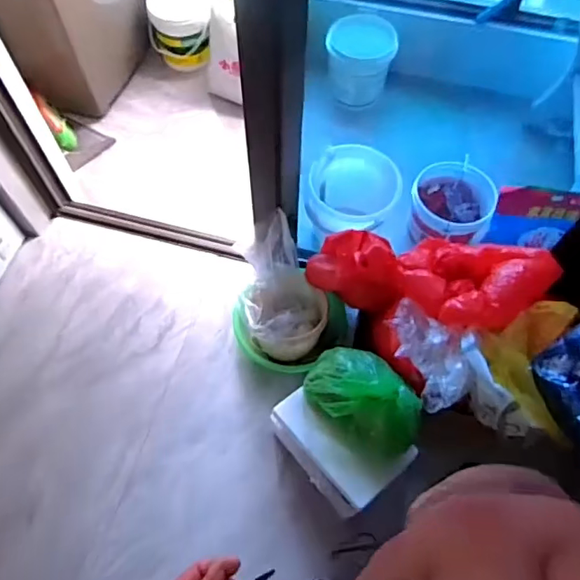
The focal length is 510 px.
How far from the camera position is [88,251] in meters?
1.738

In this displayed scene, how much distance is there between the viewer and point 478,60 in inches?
77.84

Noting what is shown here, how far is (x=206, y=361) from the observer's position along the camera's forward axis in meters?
1.558

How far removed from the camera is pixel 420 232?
1728mm

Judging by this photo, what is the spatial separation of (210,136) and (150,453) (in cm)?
125.1

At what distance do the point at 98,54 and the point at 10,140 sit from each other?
23.49 inches

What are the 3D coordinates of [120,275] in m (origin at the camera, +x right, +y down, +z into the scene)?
(-0.570, -0.048, 1.707)

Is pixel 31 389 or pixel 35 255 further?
pixel 35 255

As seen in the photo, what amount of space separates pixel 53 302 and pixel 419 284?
1.165 meters

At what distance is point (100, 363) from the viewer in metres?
1.585

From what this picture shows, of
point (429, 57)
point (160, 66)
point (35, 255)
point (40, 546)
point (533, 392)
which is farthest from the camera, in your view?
point (160, 66)

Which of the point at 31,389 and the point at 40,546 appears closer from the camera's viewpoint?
the point at 40,546

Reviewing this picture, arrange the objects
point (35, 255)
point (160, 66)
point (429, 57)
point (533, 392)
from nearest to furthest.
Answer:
point (533, 392), point (35, 255), point (429, 57), point (160, 66)

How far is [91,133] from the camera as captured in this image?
196.2cm

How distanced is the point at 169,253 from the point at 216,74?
2.435 feet

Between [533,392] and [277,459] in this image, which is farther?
[277,459]

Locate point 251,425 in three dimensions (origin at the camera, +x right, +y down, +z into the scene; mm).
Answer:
(-110, 383, 1446)

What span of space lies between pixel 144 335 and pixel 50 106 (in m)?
0.967

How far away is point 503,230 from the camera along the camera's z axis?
61.77 inches

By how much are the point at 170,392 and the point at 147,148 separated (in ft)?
3.286

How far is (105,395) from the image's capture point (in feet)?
5.045

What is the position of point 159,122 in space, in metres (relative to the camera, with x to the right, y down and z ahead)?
(-0.525, -0.670, 2.048)

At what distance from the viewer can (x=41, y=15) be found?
168.6 cm
